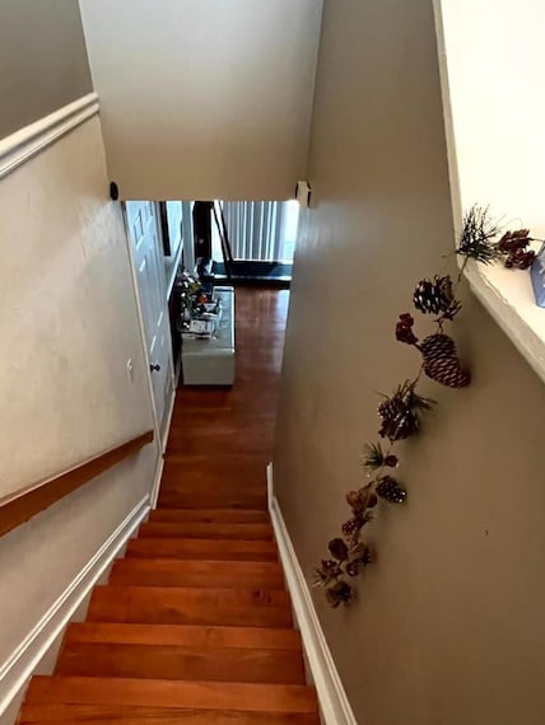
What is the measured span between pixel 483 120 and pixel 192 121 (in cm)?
173

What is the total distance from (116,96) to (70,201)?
2.01 ft

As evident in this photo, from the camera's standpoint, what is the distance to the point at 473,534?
708 millimetres

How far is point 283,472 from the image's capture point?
9.48 feet

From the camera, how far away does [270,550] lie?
2787 mm

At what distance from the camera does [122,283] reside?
8.58ft

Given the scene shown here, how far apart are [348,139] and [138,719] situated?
167cm

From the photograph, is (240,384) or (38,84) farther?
(240,384)

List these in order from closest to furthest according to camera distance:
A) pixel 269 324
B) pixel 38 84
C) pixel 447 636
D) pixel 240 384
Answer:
pixel 447 636, pixel 38 84, pixel 240 384, pixel 269 324

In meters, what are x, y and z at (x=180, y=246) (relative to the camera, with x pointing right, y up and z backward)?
(-0.96, 1.17, -5.42)

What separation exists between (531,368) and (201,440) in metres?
3.94

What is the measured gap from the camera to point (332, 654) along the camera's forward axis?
54.7 inches

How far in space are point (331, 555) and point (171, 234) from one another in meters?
3.87

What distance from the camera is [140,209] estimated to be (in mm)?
3174

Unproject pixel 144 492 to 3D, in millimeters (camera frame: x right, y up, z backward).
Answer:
(-818, -834, -3227)

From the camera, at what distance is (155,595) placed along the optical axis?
2.01 metres

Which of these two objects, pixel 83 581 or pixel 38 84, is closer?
pixel 38 84

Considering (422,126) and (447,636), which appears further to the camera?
(422,126)

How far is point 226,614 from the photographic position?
1.96 m

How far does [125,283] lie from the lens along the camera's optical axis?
268 cm

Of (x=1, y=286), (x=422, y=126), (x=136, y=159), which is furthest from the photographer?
(x=136, y=159)

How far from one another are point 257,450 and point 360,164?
319 cm

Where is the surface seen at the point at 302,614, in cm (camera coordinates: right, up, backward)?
(10, -88, -178)
